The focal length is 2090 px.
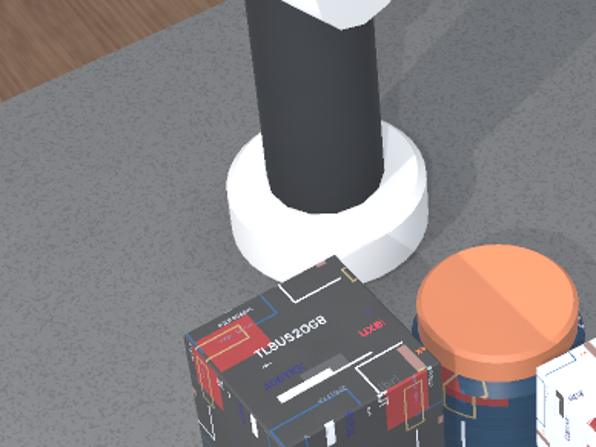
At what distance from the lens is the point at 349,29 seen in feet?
3.085

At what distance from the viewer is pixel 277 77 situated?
0.959m

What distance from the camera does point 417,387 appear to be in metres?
0.737

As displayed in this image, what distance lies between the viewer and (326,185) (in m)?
1.001

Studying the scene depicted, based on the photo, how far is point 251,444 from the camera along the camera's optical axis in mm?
743

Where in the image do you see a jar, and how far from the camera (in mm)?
(493, 395), 804 mm

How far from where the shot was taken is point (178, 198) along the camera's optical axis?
108.0cm

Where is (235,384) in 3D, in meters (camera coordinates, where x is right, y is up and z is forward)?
(-0.022, -0.057, 0.735)

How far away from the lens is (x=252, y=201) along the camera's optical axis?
1.024 m

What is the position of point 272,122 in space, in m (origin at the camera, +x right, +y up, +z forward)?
(-0.012, 0.048, 0.985)

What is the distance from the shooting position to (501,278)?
0.821 metres
